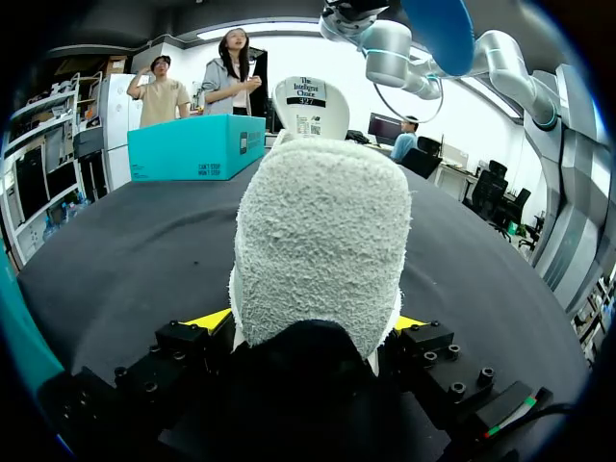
**Question:** What's farther from the viewpoint: point (163, 242) or point (393, 132)? Return JSON.
**Answer:** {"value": "point (393, 132)"}

**Question:** What's farther from the viewpoint: point (216, 178) or point (417, 295)? Return JSON.
**Answer:** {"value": "point (216, 178)"}

**Question:** What's farther from the viewpoint: point (179, 327) or point (326, 110)? Return JSON.
**Answer:** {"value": "point (326, 110)"}

**Question:** Estimate the camera's range to point (327, 79). I need it in cm. Return JSON.
**Answer:** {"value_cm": 234.5}

**Question:** Tell me the distance between point (163, 242) and point (179, 327). I need it in cm. Return JSON.
**Answer:** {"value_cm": 17.1}

**Question:** Tell me how far it is between point (216, 178) and point (326, 110). I need it in cm. Return JSON.
**Answer:** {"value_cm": 31.0}

